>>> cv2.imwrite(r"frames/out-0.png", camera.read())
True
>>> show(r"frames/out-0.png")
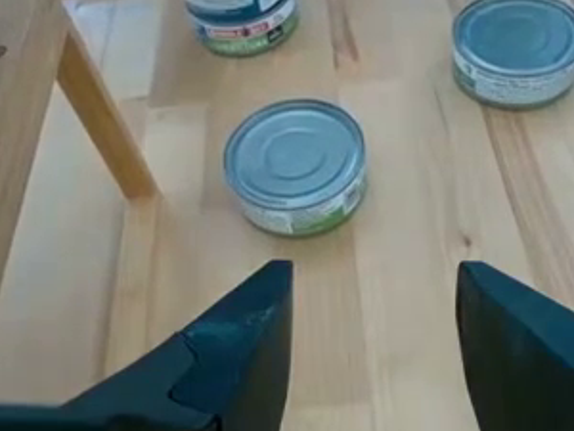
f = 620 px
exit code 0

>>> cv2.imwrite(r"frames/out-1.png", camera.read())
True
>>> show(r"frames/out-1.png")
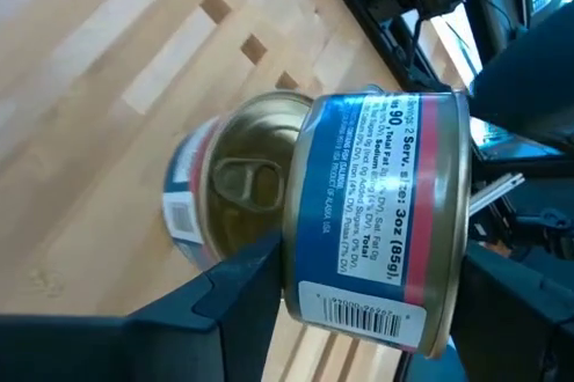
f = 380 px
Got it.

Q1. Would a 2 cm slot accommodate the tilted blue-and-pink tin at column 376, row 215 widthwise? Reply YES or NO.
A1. NO

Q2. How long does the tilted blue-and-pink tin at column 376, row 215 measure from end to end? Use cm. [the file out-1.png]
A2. Maybe 6.3 cm.

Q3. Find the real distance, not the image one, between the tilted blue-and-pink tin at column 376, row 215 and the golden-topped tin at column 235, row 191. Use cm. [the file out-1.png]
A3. They're about 7.0 cm apart.

